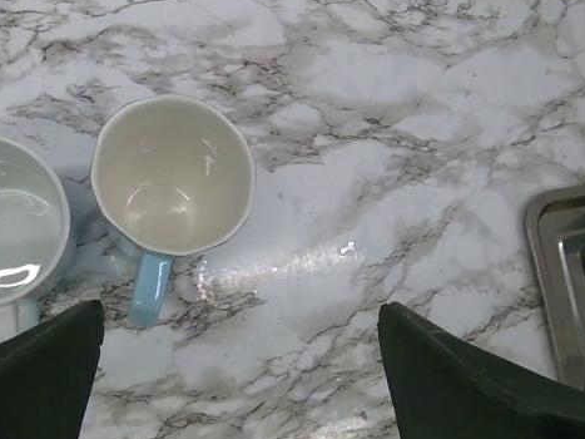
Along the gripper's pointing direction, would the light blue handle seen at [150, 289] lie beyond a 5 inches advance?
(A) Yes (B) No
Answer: (B)
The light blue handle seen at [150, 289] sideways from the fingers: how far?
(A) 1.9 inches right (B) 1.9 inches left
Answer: (B)
